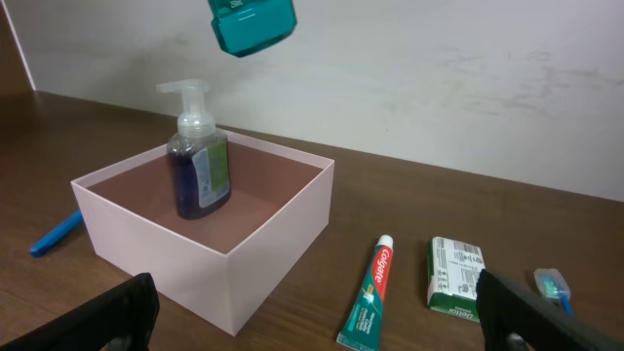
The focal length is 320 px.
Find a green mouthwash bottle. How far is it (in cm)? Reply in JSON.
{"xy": [252, 22], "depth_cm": 25.8}
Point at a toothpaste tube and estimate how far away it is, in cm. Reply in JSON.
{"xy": [358, 336], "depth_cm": 26.2}
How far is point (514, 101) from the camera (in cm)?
51.1
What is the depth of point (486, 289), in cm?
9.0
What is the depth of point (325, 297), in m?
0.310
